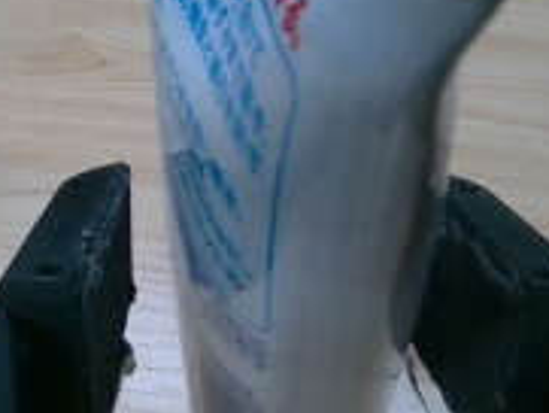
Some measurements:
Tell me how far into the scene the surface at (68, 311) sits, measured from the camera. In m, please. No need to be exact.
0.07
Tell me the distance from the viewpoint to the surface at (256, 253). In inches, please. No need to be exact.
3
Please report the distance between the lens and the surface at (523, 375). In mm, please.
80
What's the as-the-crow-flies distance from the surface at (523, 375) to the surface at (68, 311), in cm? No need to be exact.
5
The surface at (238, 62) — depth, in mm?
64
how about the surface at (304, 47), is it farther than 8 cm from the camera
no
